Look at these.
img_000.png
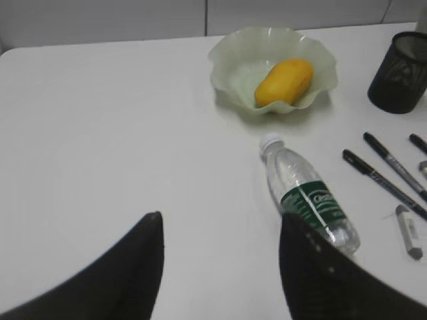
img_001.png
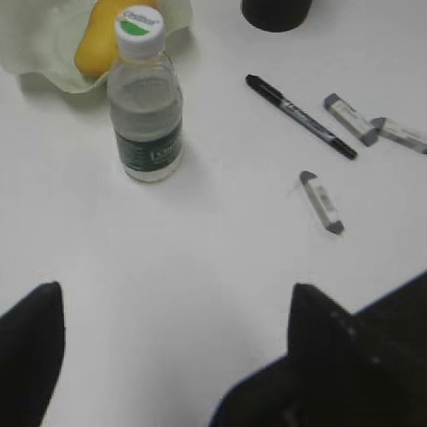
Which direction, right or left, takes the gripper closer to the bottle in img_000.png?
Right

